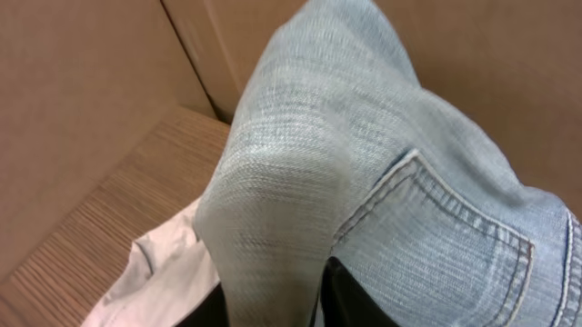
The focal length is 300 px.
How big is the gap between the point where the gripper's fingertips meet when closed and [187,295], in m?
0.15

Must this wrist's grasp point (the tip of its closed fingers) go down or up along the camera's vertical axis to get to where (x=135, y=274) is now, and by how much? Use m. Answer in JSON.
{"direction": "down", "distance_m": 0.062}

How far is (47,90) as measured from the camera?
10.51 inches

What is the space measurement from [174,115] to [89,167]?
0.380ft

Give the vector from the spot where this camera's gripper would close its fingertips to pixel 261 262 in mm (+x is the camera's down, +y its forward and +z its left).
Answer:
(-9, -21, 7)

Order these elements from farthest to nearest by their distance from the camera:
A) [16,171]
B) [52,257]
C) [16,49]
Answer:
[52,257] → [16,171] → [16,49]

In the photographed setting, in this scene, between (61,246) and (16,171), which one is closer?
(16,171)

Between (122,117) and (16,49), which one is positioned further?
(122,117)

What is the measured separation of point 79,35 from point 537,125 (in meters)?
0.38

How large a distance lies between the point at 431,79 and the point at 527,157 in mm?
86

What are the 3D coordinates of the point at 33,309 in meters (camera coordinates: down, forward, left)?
(0.135, 0.272, 0.241)

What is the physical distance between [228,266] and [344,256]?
0.07m

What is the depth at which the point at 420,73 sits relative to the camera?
20.0 cm

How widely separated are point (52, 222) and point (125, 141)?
0.11 metres

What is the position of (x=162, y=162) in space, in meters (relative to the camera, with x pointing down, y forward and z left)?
(-0.003, 0.348, 0.153)

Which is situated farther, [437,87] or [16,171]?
[16,171]

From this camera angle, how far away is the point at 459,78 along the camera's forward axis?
0.19m

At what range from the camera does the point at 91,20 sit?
0.907ft

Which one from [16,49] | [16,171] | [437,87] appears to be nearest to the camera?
[437,87]

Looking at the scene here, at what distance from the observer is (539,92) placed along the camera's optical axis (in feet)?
0.54

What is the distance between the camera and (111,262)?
0.29 meters

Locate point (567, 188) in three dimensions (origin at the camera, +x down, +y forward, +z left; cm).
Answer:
(1.6, 20.1, -18.9)

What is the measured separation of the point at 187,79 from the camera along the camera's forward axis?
399mm

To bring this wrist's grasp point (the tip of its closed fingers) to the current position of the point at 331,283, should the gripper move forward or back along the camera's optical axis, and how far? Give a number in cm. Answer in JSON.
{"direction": "back", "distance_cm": 2.2}

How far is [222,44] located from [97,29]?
118 millimetres

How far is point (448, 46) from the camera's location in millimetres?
175

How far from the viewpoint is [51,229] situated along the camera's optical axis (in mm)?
315
